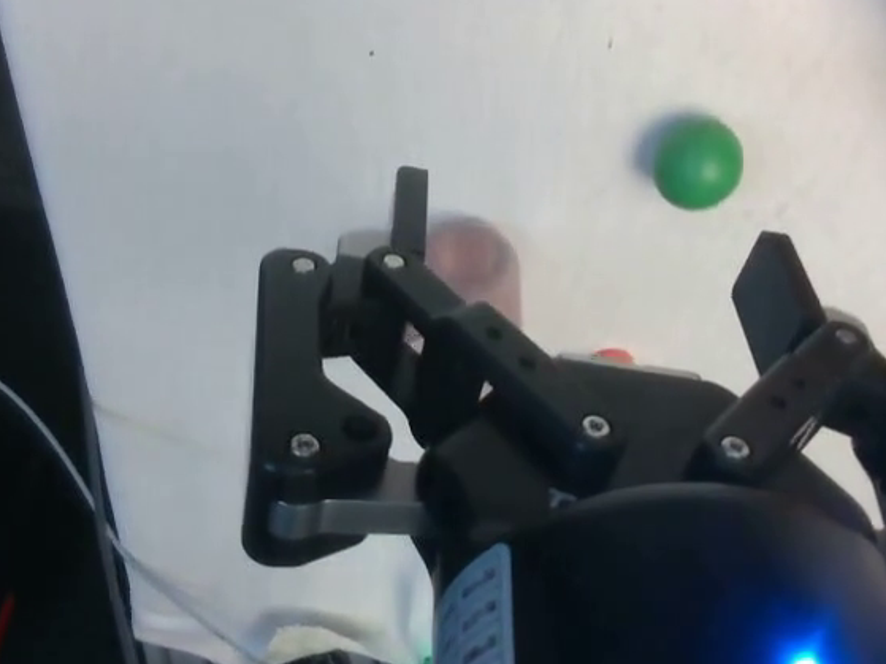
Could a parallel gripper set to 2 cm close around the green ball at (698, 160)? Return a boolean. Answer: false
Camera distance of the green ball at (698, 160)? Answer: about 458 mm
